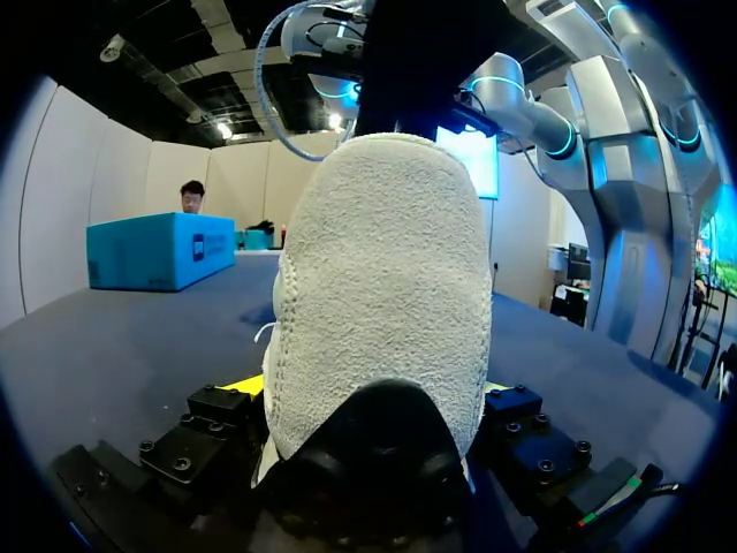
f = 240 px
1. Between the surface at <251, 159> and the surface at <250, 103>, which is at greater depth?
surface at <250, 103>
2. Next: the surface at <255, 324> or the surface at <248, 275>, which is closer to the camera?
surface at <255, 324>
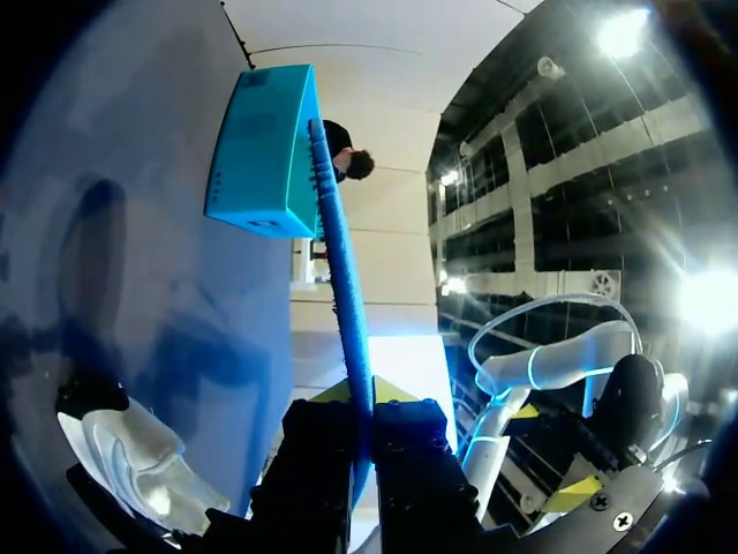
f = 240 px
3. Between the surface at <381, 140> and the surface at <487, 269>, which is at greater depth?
surface at <487, 269>
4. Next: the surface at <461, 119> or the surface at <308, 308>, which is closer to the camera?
surface at <308, 308>
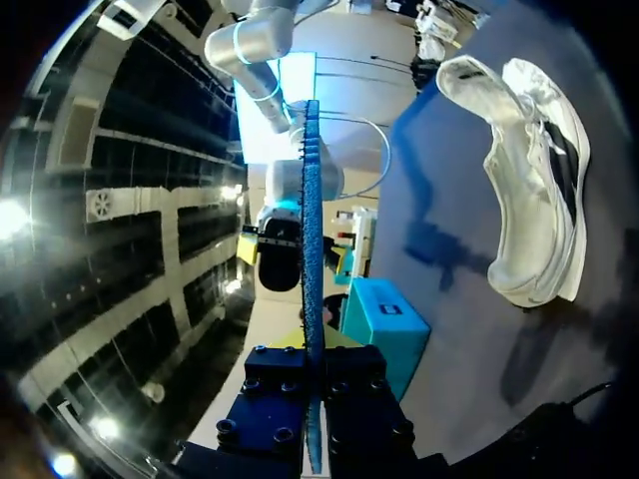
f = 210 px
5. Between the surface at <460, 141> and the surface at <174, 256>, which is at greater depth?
surface at <174, 256>
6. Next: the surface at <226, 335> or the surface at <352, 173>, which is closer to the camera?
surface at <352, 173>
